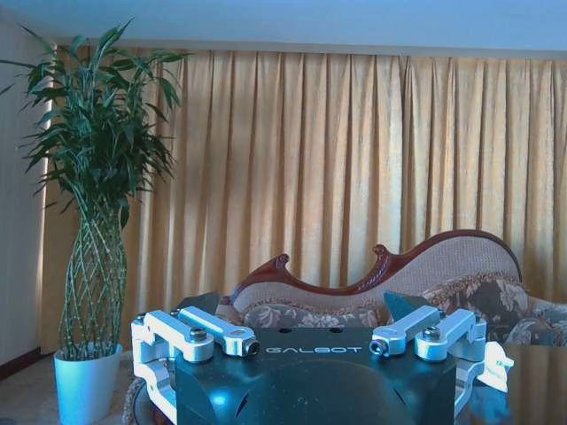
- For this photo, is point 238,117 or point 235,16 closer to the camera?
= point 235,16
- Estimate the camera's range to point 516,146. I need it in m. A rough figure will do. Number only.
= 2.6
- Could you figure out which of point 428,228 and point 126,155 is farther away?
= point 428,228
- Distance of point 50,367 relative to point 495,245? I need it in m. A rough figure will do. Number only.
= 3.0
